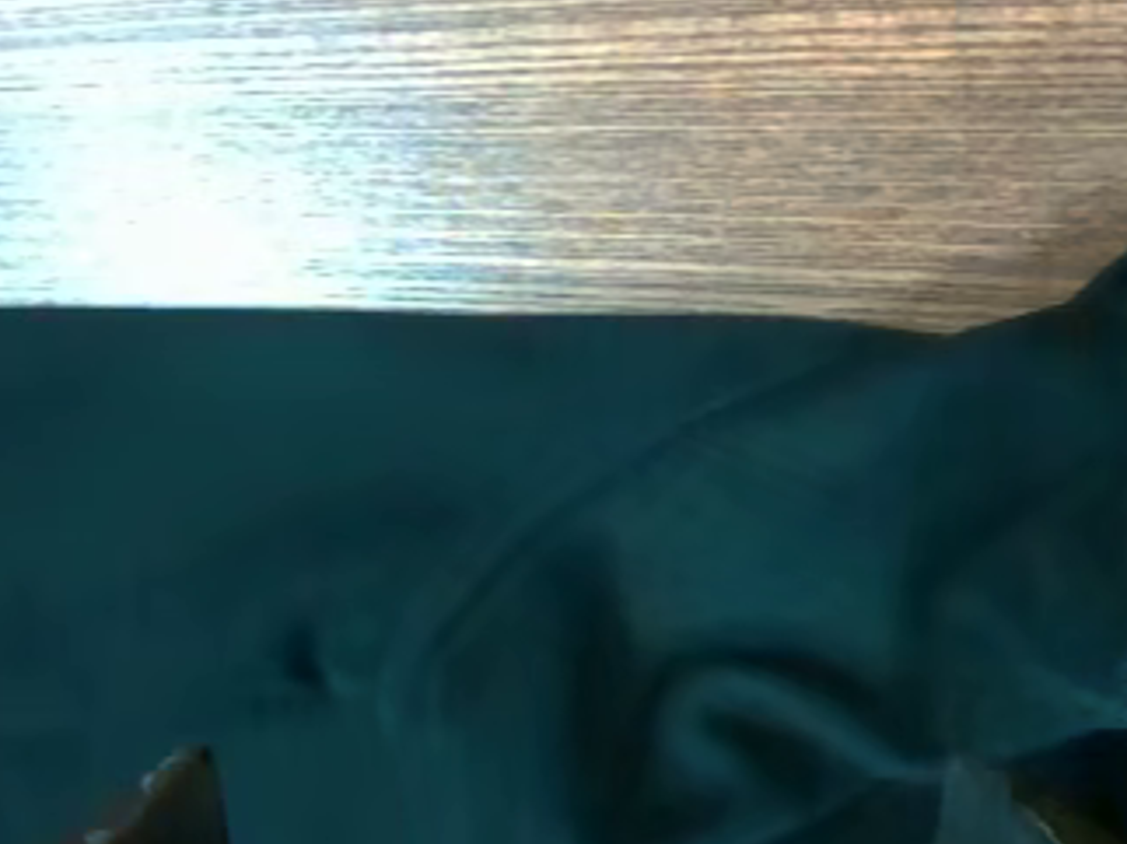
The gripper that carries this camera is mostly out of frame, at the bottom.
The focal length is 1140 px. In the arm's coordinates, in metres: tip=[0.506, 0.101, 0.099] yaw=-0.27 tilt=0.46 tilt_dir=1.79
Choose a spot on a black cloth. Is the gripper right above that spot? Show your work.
Black cloth: pixel (586, 597)
Spot straight below the gripper: (747, 583)
Offset right in the picture ≈ -0.029 m
Offset up in the picture ≈ -0.004 m
Picture right, in the arm's axes = (cos(yaw), sin(yaw)) = (cos(-0.27), sin(-0.27)) = (0.964, -0.267)
Picture up, in the arm's axes = (-sin(yaw), cos(yaw)) = (0.267, 0.964)
Move = offset right · picture right + offset up · picture up = -0.029 · (0.964, -0.267) + (-0.004) · (0.267, 0.964) = (-0.029, 0.004) m
New position = tip + move = (0.506, 0.101) + (-0.029, 0.004) = (0.477, 0.105) m
Distance to move = √((-0.029)² + 0.004²) = 0.029 m
Lined up (within 0.02 m)? 0.029 ≥ 0.02, so no
